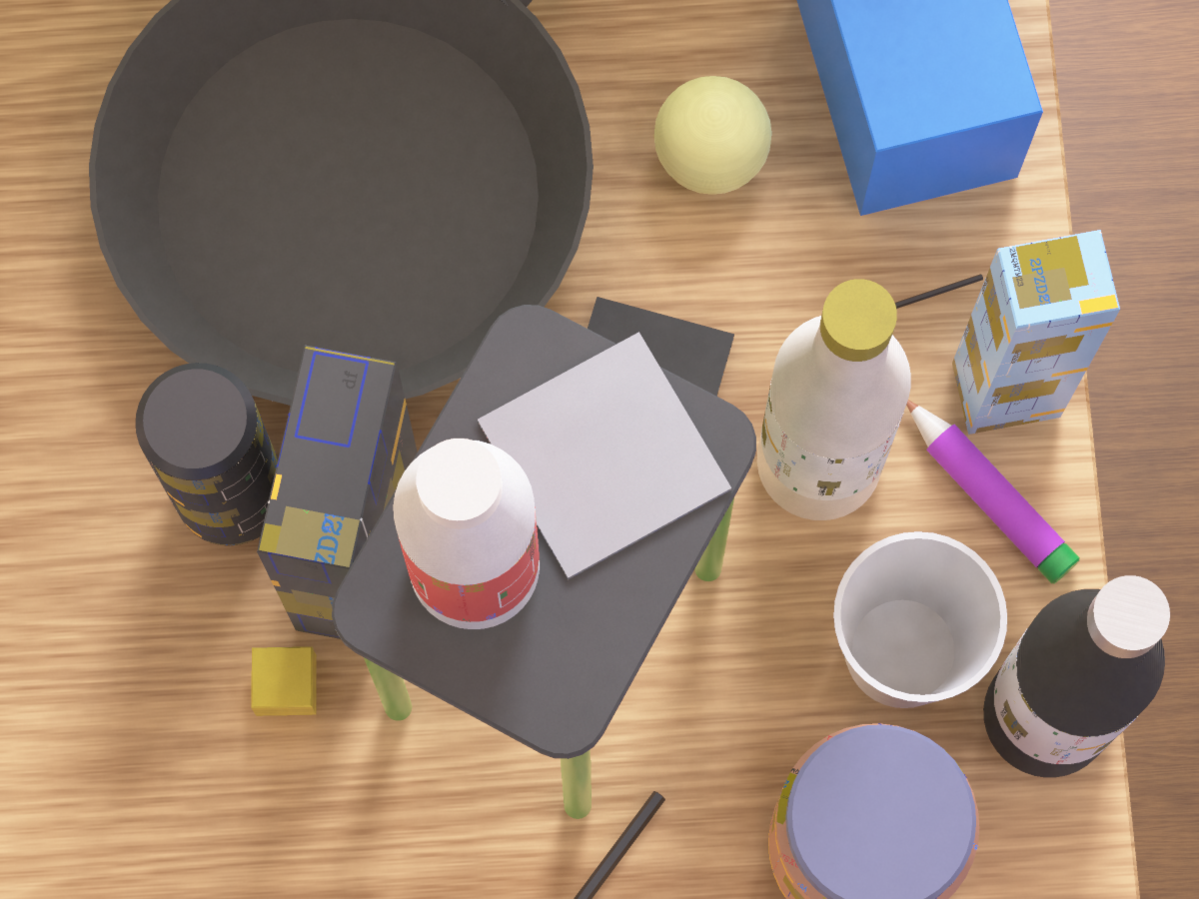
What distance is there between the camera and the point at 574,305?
145.6 cm

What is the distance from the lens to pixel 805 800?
4.263 ft

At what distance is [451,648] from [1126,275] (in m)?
1.238

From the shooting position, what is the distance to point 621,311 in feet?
4.752

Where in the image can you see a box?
(332, 477)

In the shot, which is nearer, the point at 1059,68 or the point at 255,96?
the point at 255,96

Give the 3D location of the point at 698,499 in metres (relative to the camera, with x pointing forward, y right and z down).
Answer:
(1.195, 0.040, 0.020)

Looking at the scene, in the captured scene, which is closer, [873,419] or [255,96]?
[873,419]

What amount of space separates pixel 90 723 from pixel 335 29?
0.363 meters

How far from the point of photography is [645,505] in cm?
119.4

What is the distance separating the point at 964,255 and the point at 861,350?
10.58 inches

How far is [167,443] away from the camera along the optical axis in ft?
4.264

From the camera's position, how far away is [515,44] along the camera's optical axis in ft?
4.793

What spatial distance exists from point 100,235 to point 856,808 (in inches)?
17.64

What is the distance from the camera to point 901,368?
1288 mm

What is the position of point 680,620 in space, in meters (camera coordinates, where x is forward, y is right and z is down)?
(1.416, 0.038, 0.081)

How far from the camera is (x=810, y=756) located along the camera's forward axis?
1.306m

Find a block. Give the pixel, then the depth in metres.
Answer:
(284, 681), 1.386 metres

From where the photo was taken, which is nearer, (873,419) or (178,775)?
(873,419)
